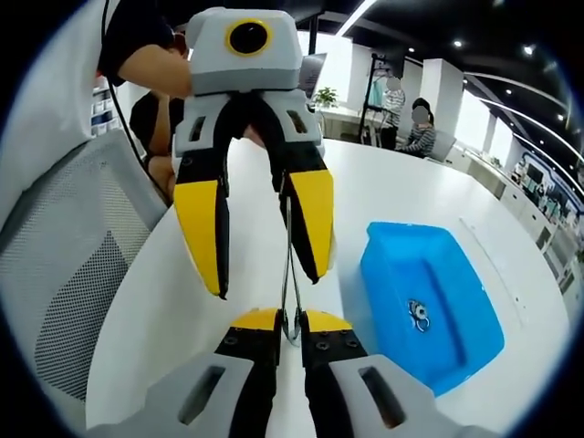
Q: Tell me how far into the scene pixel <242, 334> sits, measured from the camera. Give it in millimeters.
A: Approx. 73 millimeters
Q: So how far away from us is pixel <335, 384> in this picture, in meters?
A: Approx. 0.04 meters
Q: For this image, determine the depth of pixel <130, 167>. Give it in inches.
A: Approx. 8 inches
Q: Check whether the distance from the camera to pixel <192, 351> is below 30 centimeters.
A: Yes
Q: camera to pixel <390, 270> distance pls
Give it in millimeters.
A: Approx. 137 millimeters
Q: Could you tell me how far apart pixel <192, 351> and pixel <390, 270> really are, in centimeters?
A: Approx. 17 centimeters
